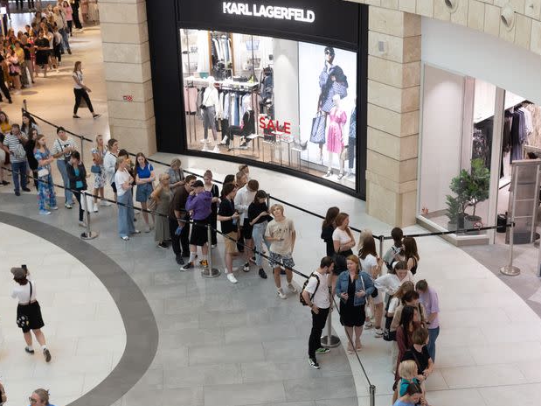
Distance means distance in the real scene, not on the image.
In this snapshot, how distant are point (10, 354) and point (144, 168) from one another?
14.9 ft

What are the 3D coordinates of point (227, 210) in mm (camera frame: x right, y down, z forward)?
(-675, 117, 13831)

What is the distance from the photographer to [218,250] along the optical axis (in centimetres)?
1543

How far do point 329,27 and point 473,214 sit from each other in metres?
4.63

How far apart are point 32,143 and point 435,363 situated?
9757 millimetres

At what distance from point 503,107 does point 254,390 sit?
6.77m

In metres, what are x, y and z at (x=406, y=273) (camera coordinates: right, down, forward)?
(1.74, 0.90, 11.20)

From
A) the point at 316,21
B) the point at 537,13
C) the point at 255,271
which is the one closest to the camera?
the point at 537,13

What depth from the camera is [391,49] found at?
599 inches

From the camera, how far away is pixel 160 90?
2017cm

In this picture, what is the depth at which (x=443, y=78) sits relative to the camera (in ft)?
50.6

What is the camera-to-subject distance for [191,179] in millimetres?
14600

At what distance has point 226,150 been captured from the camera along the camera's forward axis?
20223 mm

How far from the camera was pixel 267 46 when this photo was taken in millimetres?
18688

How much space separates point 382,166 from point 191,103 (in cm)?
581

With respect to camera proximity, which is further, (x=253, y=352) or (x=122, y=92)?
(x=122, y=92)

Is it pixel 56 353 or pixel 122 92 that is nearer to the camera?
pixel 56 353

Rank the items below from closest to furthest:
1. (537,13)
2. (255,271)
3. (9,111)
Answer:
(537,13)
(255,271)
(9,111)

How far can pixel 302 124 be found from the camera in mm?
18638

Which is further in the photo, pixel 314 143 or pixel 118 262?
pixel 314 143

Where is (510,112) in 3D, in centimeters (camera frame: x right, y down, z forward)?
(460, -173, 1678)

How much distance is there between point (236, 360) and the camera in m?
12.0

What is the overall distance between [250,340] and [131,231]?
448cm
